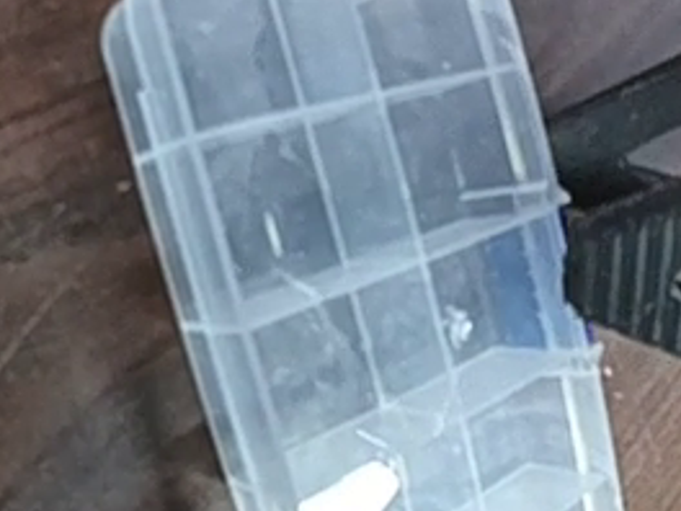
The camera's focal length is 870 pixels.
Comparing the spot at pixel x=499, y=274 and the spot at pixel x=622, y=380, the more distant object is the spot at pixel x=622, y=380.
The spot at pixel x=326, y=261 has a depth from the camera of 12.8cm.
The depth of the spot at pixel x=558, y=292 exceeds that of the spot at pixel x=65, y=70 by 2.2cm.
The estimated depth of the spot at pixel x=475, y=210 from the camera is 13.6cm.
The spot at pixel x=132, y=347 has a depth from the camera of 12.1cm.
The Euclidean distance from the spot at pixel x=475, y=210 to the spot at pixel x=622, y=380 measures 7.4cm.
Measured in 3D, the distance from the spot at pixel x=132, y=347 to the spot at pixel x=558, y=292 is 6.8cm.
